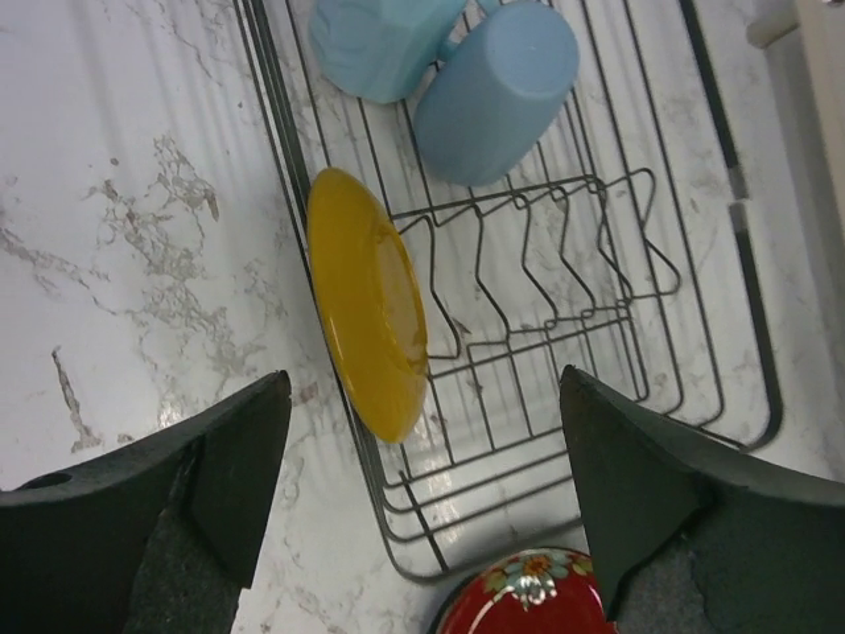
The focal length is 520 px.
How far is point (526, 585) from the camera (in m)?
0.358
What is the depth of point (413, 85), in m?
0.327
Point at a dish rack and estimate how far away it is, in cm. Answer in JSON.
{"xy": [602, 260], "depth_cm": 40.8}
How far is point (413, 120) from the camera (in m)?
0.348
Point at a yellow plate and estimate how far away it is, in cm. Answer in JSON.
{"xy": [362, 271], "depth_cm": 22.7}
